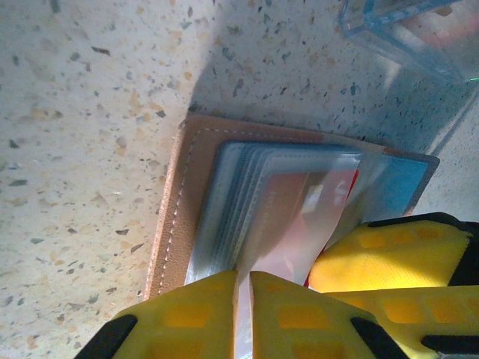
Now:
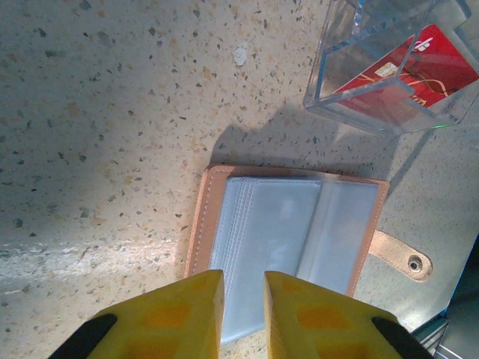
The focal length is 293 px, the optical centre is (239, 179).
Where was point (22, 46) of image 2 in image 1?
out of view
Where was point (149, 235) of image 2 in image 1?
[69, 271]
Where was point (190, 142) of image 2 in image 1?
[129, 102]
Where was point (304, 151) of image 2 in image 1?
[336, 108]
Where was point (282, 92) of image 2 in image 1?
[308, 1]
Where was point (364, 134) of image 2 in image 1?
[421, 78]
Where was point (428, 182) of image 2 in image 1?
[477, 139]
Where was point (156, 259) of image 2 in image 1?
[92, 301]
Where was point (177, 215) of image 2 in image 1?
[119, 231]
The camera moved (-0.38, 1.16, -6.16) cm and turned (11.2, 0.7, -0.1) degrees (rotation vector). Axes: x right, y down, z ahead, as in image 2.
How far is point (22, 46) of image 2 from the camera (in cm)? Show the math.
Same point in image 1: out of view, so can't triangulate
Depth by eye ≈ 8.4 cm
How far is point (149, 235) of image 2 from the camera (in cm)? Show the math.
Same point in image 1: (69, 271)
Lens distortion: small
Corrected for the turn = (69, 271) rotated by (-11.2, -0.7, 0.1) degrees = (49, 340)
Disparity in y = 340 - 235 = 105 px
Pixels from centre = 340 - 179 = 161 px
Depth = (focal length · move down - pixels from centre · move ahead) / disparity = (293 · 1.16 - 161 · (-6.16)) / 105 = (339.88 - (-991.76)) / 105 = 1331.64 / 105 = 12.7 cm
